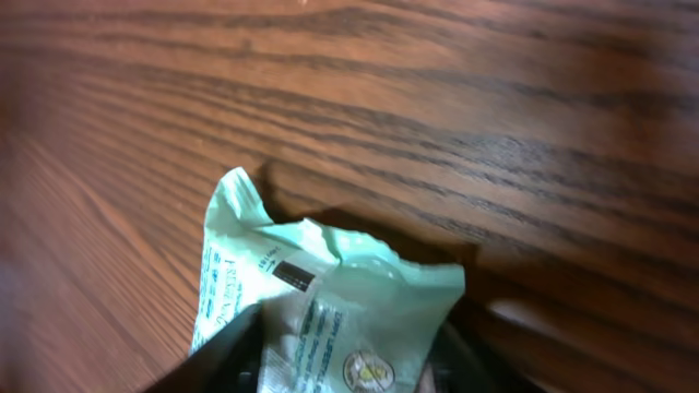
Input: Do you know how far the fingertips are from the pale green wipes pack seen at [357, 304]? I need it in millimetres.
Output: 14
